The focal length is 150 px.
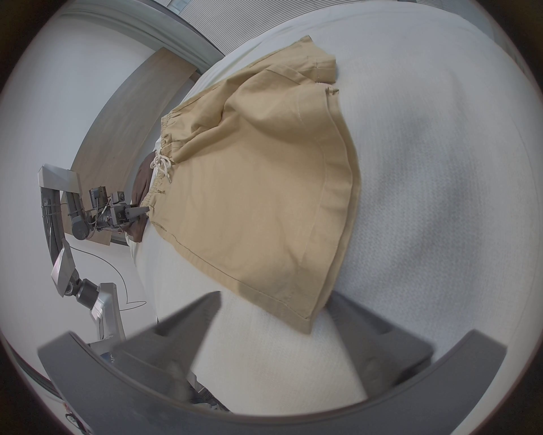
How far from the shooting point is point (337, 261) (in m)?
0.080

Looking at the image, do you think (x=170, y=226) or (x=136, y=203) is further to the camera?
(x=136, y=203)

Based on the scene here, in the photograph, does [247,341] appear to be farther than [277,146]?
No

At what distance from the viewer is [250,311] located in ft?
0.344

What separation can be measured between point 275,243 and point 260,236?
1.6 cm

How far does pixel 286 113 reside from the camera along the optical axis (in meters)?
0.087

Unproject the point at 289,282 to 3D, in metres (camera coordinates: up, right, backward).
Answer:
(-0.043, 0.012, -0.094)

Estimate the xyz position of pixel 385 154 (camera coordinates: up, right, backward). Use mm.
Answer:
(42, 75, -76)

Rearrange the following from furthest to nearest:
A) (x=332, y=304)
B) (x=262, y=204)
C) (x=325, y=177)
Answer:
(x=262, y=204) > (x=325, y=177) > (x=332, y=304)

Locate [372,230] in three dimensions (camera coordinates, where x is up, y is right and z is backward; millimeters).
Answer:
(-7, 58, -74)

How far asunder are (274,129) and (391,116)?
0.302ft

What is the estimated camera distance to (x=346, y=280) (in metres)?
0.075

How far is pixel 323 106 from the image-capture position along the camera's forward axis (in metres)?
0.070

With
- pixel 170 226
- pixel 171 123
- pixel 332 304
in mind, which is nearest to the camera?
pixel 332 304

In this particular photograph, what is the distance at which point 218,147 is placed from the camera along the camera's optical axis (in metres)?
0.208

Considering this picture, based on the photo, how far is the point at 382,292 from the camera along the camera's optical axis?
0.203 feet

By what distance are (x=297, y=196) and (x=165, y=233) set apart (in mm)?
274

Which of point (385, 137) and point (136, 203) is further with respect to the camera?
point (136, 203)

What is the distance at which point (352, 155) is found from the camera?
79 mm

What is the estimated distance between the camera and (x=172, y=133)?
28.0 centimetres

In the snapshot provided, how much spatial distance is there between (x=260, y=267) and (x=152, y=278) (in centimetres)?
31.1

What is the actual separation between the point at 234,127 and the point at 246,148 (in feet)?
0.148

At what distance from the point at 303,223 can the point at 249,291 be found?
2.71 inches
